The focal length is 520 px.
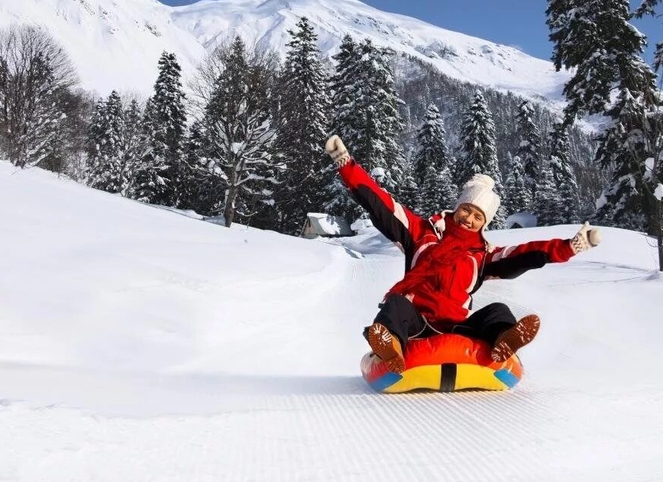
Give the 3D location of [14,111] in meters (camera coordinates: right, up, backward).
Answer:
(-13.46, 5.53, -22.09)

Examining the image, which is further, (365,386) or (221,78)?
(221,78)

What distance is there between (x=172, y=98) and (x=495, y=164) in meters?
23.7

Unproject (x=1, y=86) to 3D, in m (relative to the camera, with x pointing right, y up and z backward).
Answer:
(-14.02, 6.55, -22.02)

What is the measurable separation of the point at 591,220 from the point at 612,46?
8.54 metres

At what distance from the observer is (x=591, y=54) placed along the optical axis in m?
16.1

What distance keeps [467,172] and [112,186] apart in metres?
25.0

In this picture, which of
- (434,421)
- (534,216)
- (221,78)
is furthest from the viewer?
(534,216)

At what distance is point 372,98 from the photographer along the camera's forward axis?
2787 cm

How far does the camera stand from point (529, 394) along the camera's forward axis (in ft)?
10.9

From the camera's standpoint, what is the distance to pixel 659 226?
10.5 meters

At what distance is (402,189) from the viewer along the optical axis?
115 feet

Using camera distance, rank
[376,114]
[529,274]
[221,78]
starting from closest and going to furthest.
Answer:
[529,274], [221,78], [376,114]

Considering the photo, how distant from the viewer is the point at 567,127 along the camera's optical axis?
60.3ft

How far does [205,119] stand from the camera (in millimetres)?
21623

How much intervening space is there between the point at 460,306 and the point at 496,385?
59 centimetres

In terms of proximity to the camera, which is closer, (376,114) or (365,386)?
(365,386)

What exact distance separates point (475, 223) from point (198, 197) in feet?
115

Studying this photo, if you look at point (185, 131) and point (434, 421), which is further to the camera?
point (185, 131)

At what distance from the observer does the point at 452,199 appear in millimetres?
33896

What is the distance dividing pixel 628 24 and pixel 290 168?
1589 centimetres

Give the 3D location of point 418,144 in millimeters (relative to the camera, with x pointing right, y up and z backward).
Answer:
(6772, 7504, -40045)

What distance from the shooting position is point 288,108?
73.6 ft
